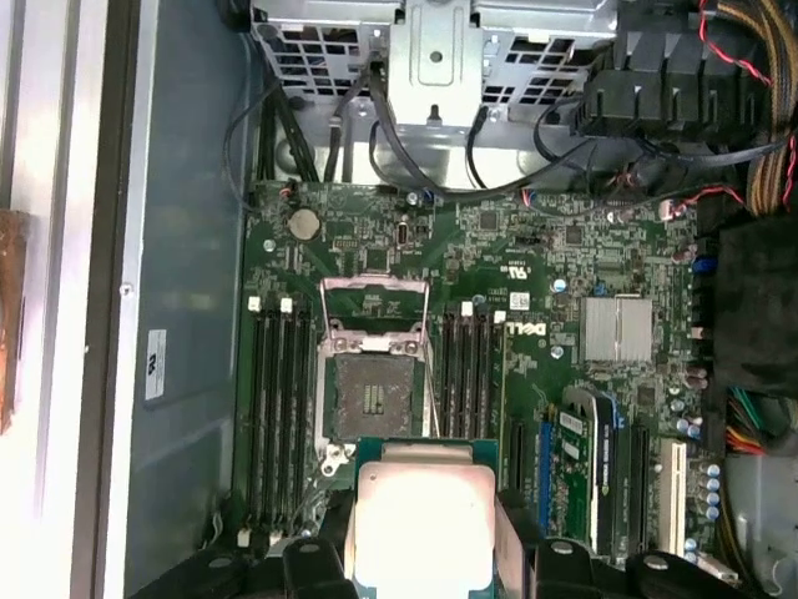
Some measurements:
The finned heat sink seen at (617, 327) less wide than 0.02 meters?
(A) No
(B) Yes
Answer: A
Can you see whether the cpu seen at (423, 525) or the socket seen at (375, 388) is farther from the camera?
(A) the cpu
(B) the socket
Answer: B
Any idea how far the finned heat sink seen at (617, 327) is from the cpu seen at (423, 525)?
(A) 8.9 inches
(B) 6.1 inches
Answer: A
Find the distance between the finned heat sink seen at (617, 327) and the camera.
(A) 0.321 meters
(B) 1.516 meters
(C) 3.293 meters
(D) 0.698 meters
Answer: A
